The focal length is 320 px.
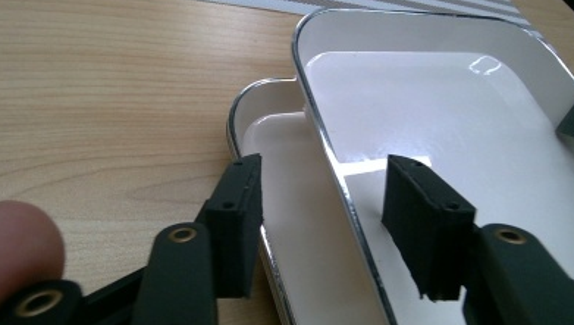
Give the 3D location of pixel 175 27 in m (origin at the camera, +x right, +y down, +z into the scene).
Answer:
(-0.064, -0.078, 0.185)

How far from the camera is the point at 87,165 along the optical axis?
0.423 feet

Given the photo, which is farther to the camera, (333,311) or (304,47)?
(304,47)

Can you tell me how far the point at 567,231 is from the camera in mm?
137

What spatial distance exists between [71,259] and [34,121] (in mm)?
62

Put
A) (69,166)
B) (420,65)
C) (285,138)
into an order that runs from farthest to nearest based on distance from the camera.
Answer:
(420,65)
(285,138)
(69,166)

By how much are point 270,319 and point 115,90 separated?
0.123 m

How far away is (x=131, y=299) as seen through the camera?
0.211ft

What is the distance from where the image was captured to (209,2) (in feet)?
0.677

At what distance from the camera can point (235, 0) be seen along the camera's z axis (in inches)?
8.49

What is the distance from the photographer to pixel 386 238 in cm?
11.4

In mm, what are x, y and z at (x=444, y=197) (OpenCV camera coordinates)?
(37, 8, 74)

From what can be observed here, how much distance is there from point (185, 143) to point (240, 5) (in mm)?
119

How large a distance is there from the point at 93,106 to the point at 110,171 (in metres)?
0.034

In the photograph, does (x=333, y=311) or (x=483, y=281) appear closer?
(x=483, y=281)

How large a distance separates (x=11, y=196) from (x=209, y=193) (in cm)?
6.9

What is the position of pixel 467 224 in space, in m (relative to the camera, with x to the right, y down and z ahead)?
(0.040, 0.014, 0.069)

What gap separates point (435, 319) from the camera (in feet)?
0.325

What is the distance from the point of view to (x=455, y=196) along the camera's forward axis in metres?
0.075

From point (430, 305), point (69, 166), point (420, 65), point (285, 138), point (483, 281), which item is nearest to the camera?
point (483, 281)

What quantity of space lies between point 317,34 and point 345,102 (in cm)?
3.7

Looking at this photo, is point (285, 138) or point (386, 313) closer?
point (386, 313)

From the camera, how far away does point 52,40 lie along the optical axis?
15.4cm
